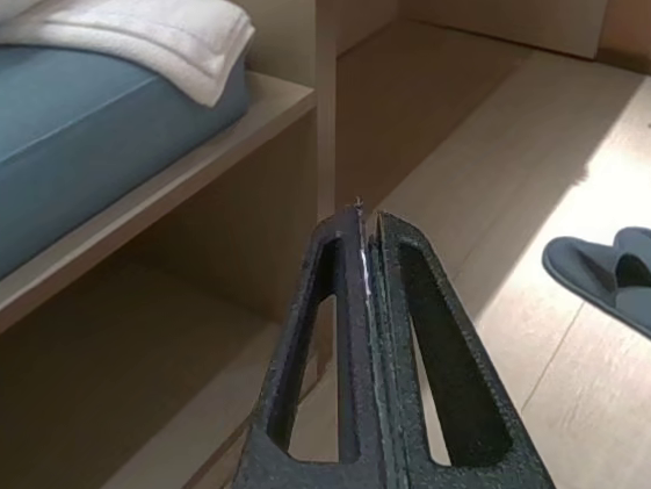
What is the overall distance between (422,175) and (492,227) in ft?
0.617

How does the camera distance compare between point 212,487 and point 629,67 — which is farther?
point 629,67

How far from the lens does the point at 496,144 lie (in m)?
1.515

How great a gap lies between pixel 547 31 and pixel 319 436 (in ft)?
4.250

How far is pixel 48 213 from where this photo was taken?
0.543 metres

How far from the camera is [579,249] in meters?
1.211

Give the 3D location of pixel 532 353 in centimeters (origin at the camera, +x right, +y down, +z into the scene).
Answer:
(29.3, 15.5, 106.5)

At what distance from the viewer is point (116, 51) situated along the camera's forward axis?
0.599 metres

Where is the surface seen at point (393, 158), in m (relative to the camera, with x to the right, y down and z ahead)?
(0.133, -0.167, 1.465)

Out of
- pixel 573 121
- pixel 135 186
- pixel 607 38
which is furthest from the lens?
pixel 607 38

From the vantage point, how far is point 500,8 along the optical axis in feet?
6.102

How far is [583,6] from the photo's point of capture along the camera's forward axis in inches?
69.01

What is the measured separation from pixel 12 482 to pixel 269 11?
1.869 feet

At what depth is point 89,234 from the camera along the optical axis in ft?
1.870

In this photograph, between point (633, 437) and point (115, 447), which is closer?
point (115, 447)

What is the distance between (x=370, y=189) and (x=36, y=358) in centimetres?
67.7

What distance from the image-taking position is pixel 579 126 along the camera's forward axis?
1575 mm

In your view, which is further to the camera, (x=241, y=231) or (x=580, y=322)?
(x=580, y=322)

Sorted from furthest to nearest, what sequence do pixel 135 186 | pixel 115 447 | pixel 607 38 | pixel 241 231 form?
pixel 607 38, pixel 241 231, pixel 115 447, pixel 135 186

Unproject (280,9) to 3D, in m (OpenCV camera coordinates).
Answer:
(-0.044, -0.230, 0.738)

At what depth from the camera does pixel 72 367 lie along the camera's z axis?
92.1 cm

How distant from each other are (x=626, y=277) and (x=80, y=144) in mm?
889

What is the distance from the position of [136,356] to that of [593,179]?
36.43 inches
